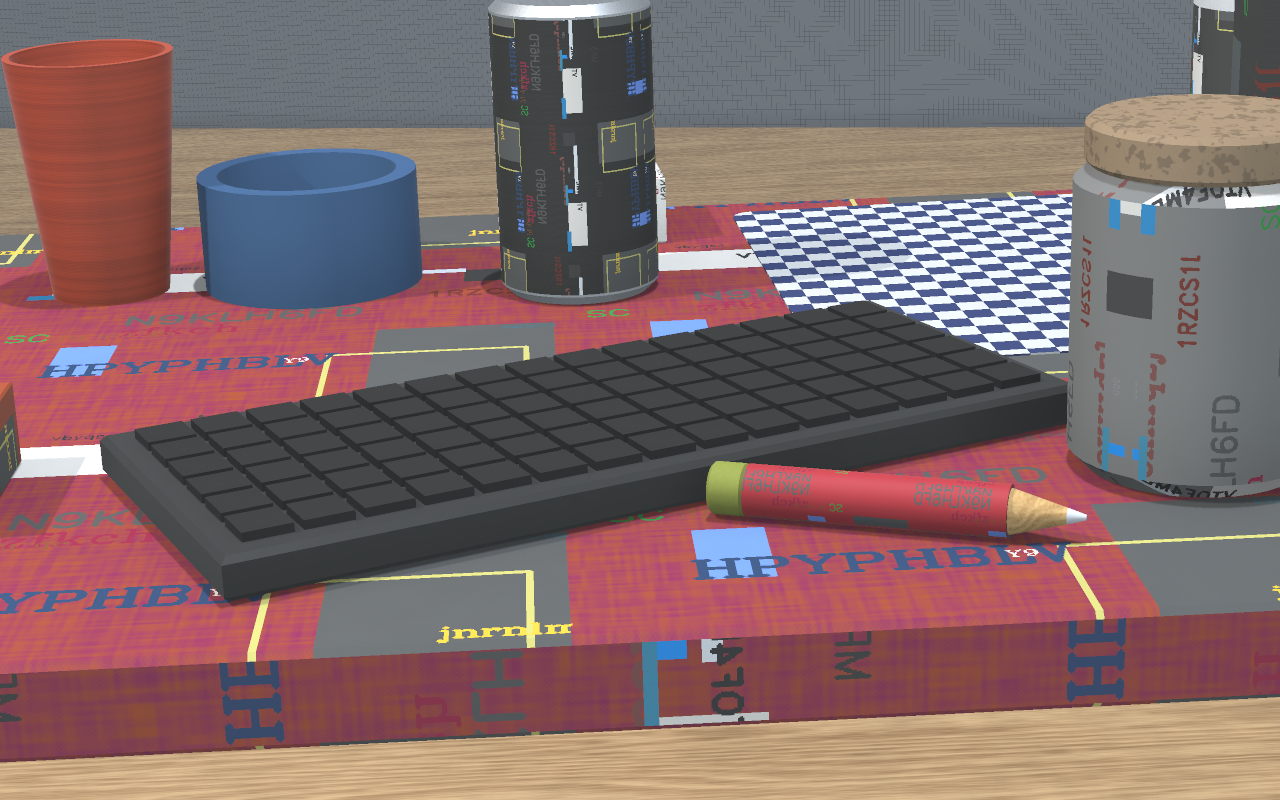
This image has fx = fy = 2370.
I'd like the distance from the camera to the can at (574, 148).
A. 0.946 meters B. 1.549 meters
A.
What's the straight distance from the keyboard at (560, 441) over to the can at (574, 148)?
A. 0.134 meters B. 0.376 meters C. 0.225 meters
C.
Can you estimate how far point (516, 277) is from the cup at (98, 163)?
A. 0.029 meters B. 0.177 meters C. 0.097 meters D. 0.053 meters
B.
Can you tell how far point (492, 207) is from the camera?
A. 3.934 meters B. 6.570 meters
A.
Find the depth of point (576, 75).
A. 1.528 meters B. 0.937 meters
B.
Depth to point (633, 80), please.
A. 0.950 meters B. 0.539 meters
A.
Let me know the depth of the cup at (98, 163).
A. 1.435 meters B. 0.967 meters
B.
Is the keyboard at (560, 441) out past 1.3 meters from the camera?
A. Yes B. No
B.
